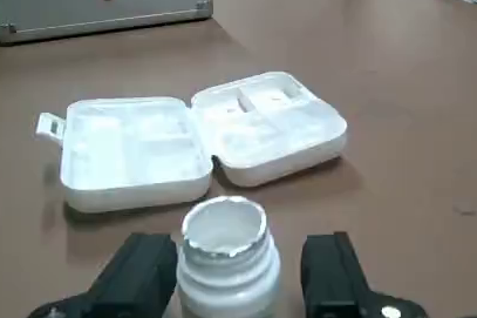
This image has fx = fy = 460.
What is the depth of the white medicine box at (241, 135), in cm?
24.6
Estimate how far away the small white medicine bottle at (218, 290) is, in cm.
13.9
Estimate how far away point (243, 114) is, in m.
0.292
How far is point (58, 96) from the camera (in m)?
0.370
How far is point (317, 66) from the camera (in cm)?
41.4
